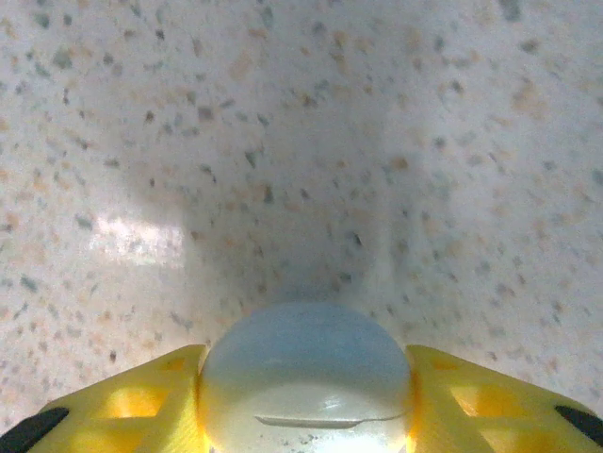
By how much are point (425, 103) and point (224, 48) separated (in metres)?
0.040

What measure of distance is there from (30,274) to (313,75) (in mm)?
86

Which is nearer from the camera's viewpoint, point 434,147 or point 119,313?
point 434,147

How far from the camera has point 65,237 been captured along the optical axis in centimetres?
8.9

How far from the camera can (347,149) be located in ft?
0.249

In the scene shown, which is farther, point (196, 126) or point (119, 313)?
point (119, 313)

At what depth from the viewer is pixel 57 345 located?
0.104m

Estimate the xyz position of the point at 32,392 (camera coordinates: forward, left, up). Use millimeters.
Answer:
(113, 84, -50)

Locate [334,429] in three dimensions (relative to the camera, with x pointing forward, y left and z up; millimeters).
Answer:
(72, -6, -39)

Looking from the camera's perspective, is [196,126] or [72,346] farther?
[72,346]

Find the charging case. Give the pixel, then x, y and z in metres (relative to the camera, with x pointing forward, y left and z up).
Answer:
(306, 363), at (0.070, -0.001, -0.025)

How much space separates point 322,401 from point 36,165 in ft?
0.260

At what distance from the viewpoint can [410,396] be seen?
0.075 m

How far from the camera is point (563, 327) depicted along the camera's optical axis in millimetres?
92

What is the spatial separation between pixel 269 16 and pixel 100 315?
0.085 m

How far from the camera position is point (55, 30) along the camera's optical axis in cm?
6.9

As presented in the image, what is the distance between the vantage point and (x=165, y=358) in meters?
0.083

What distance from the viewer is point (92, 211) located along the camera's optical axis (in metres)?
0.085
